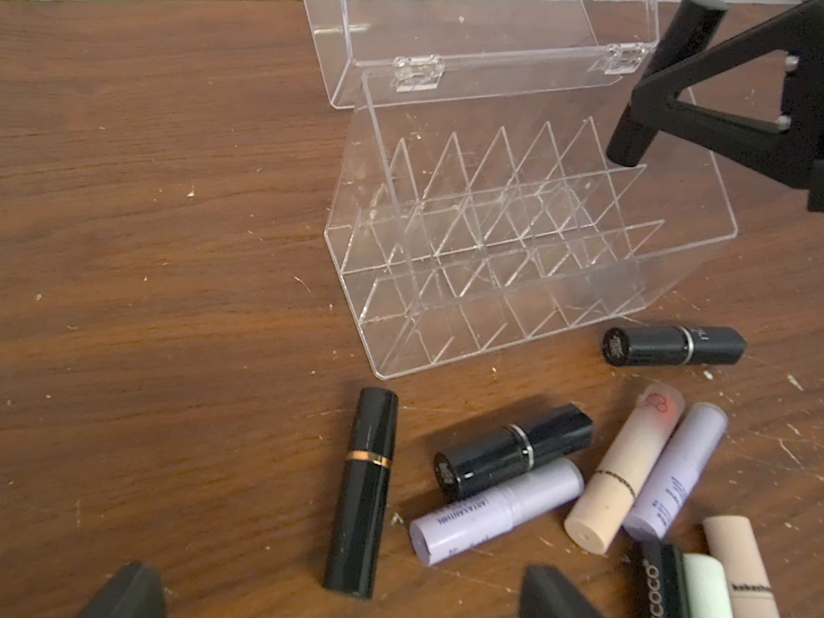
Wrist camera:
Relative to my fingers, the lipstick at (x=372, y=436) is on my right.
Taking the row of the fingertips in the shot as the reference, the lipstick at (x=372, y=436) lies above it.
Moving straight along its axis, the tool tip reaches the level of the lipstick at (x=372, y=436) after 11.1 cm.
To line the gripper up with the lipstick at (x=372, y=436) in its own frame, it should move 1.6 cm to the right and 7.2 cm down.
